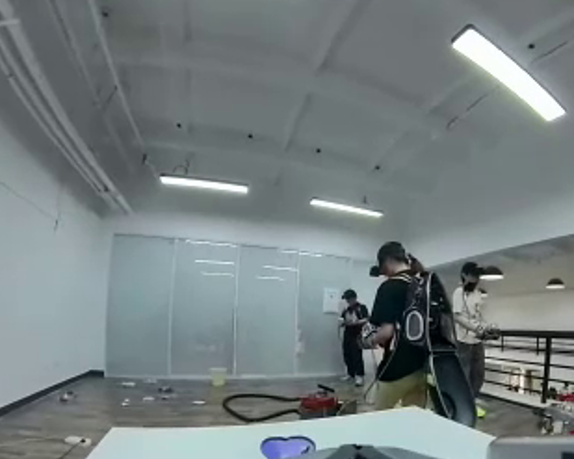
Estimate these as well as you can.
(1) depth of pixel <279, 199>
Tell me briefly.
Solution: Maybe 5.40 m.
(2) Which would the camera see as farther away: pixel <203, 307> or pixel <433, 112>? Tell me briefly.
Solution: Farther: pixel <203, 307>
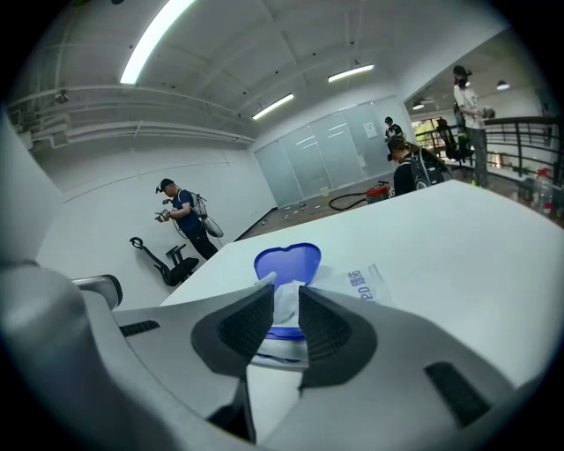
(3) depth of pixel <196, 209>
Tell me briefly.
Solution: Maybe 1.65 m.
(4) Which would the camera see as farther away: pixel <268, 167> or pixel <306, 146>? Tell me briefly.
Solution: Farther: pixel <268, 167>
